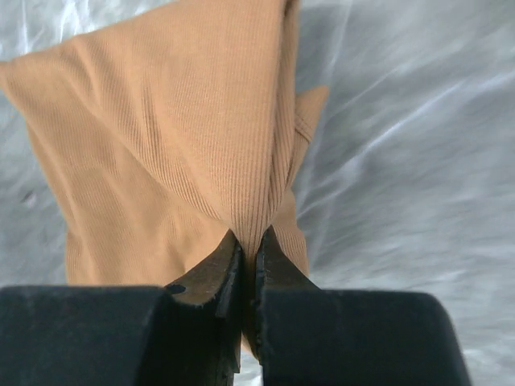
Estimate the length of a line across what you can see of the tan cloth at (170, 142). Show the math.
Physical span ≈ 18.1 cm
Opposite edges: (35, 153), (312, 131)
Apparent span = √((312 − 35)² + (153 − 131)²) = 278 px
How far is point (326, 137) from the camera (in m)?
0.20
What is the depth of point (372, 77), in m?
0.19
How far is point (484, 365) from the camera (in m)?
0.23
